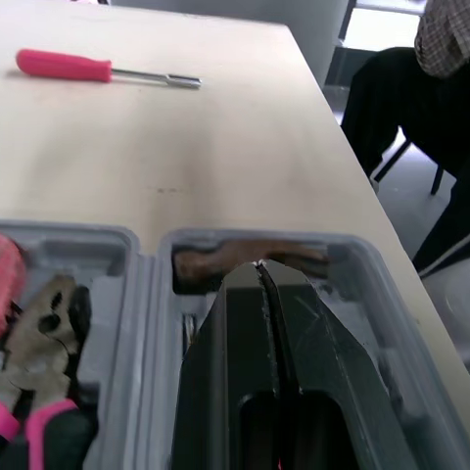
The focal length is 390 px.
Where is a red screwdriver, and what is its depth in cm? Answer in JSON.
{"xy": [33, 63], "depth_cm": 35.5}
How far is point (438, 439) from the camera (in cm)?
14.3
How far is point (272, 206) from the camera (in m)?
0.259
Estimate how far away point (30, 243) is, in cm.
19.2
